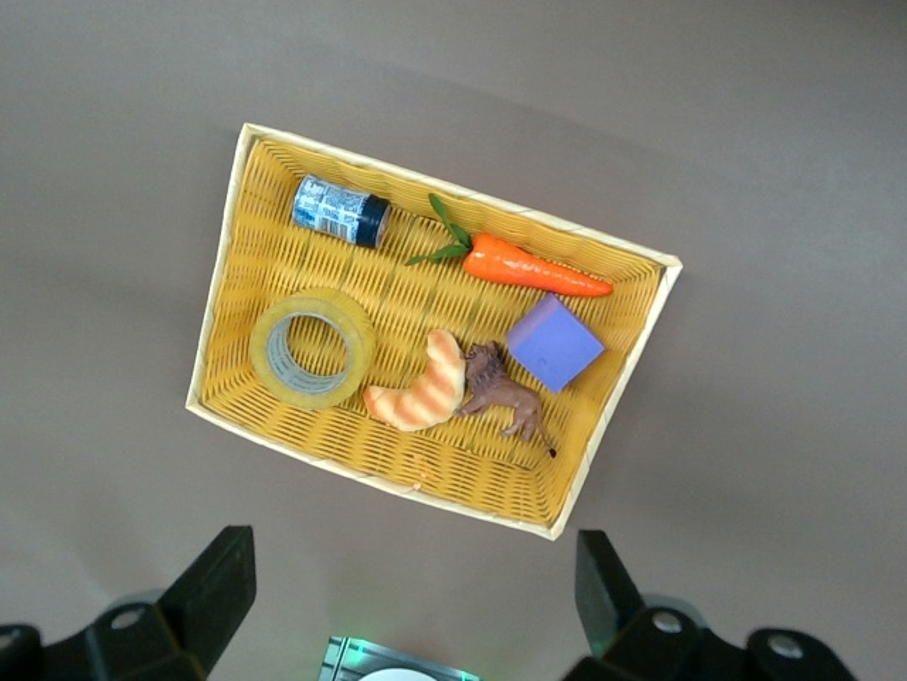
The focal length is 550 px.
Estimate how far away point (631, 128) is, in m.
0.504
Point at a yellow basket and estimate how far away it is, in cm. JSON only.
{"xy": [458, 467], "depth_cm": 57.0}
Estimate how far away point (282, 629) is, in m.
0.665
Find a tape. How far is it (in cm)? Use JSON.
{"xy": [303, 389], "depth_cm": 53.6}
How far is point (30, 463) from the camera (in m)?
0.631
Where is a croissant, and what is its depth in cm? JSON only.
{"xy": [423, 405], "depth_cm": 54.3}
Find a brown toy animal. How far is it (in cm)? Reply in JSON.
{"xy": [489, 382], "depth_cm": 53.9}
